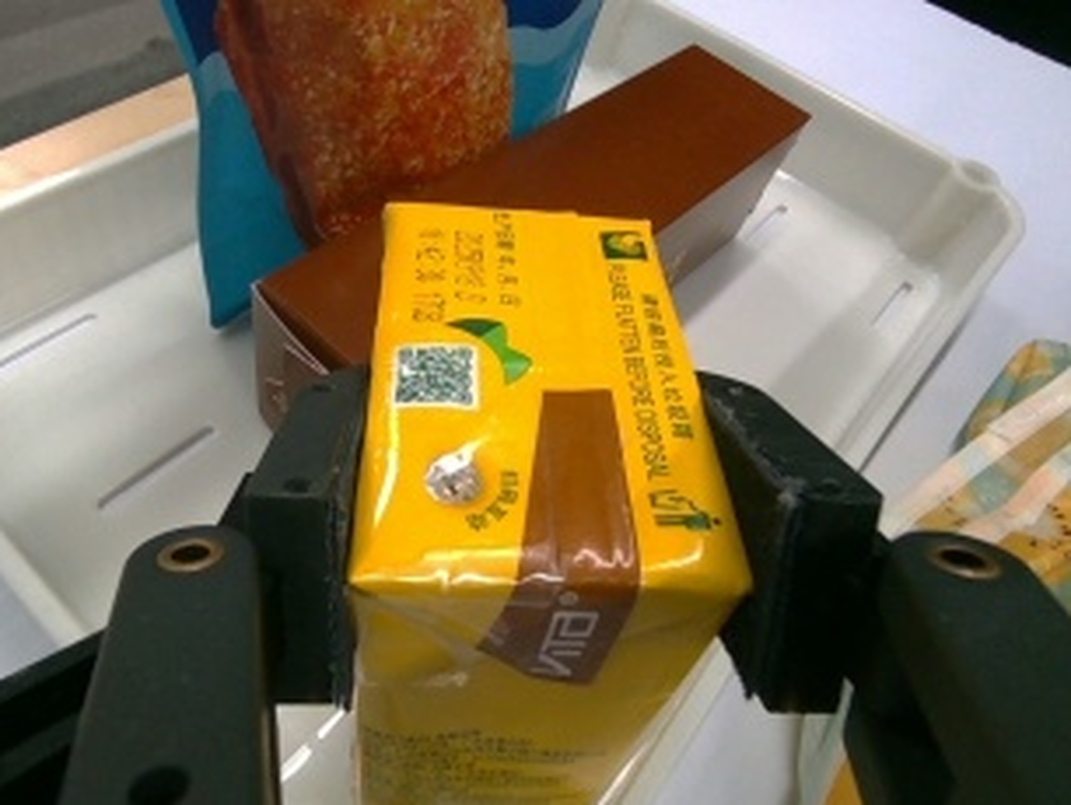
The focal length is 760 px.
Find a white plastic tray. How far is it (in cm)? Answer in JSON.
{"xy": [19, 355], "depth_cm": 21.3}
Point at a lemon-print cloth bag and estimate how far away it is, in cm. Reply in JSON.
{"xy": [1062, 481], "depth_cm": 19.7}
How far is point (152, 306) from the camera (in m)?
0.23
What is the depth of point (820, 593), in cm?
7.3
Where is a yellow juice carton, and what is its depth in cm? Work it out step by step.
Location: (547, 561)
Edge pixels: (358, 519), (733, 519)
Size in the image = 733 − 358 = 375 px
True size ≈ 3.9 cm
Distance = focal length × true size / size in the image = 760 × 3.9 / 375 = 7.9 cm
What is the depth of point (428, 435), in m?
0.08
